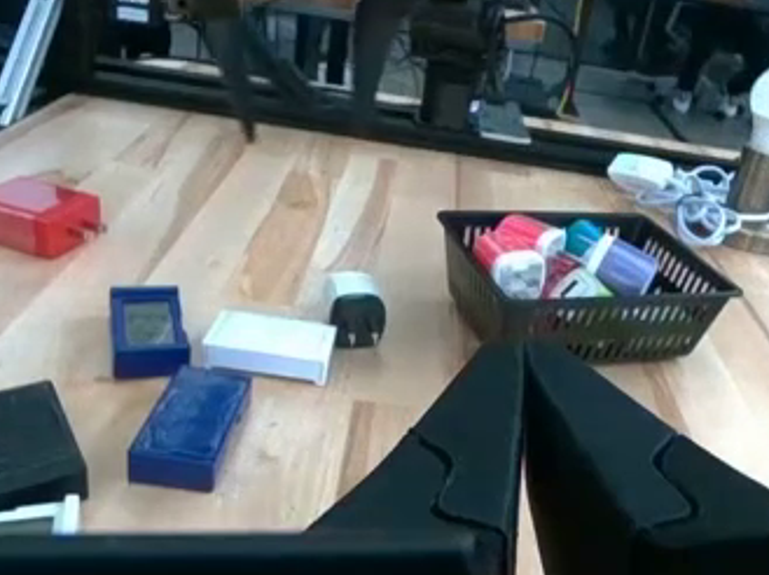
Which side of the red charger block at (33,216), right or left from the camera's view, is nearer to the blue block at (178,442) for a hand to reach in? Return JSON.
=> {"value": "right"}
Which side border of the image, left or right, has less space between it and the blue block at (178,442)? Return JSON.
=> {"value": "left"}
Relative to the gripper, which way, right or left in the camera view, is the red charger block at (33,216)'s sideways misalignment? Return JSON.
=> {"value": "left"}
